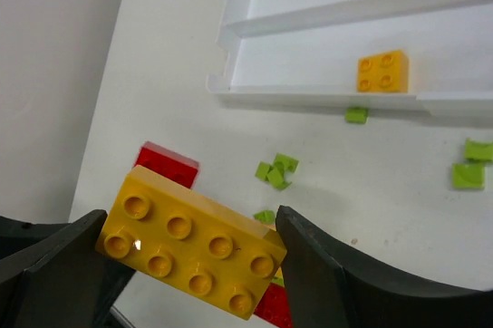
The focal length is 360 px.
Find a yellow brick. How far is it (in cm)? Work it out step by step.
Position in the image: (166, 230)
Edges: (113, 205), (270, 280)
Apparent size = √((270 − 113)² + (280 − 205)²) = 174 px
Physical size ≈ 6.1 cm
Depth = focal length × physical size ÷ apparent size = 360 × 6.1 ÷ 174 = 12.6 cm
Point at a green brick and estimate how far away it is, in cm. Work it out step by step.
Position in the image: (468, 176)
Edges: (468, 163), (468, 188)
Apparent size = 188 − 163 = 25 px
Physical size ≈ 1.7 cm
Depth = focal length × physical size ÷ apparent size = 360 × 1.7 ÷ 25 = 24.5 cm
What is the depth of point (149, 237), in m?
0.12
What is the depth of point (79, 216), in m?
0.65
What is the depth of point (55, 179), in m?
0.72
